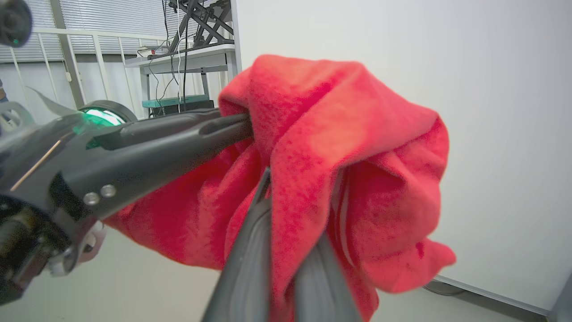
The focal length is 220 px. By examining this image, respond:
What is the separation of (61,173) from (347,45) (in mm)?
635

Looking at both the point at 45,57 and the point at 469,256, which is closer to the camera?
the point at 469,256

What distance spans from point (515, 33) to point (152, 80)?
1874 mm

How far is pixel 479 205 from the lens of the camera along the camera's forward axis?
51.5cm

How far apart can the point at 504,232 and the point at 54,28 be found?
2.682 m

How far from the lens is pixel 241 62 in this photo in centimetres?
78.6

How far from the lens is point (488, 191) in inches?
19.55

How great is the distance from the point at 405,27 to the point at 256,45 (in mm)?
449

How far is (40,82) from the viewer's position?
4.798 feet

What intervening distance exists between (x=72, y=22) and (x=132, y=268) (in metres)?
2.025

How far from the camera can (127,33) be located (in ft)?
6.218

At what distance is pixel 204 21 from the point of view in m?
1.235

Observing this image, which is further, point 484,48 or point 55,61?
point 55,61

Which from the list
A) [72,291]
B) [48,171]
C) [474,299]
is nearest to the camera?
[48,171]

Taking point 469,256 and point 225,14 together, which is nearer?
point 469,256

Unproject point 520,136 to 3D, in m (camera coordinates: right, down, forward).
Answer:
(0.501, -0.049, 0.434)

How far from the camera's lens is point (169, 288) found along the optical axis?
2.319 feet

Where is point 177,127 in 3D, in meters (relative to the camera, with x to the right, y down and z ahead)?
(-0.056, -0.017, 0.116)

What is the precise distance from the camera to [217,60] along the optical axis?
1063 mm

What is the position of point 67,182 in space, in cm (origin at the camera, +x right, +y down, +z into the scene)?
(-8.2, 0.9, 8.0)

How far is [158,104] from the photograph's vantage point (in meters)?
1.559

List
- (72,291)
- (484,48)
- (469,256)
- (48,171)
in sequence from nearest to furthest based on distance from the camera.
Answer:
1. (48,171)
2. (484,48)
3. (469,256)
4. (72,291)

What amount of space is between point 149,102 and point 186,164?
5.794 ft
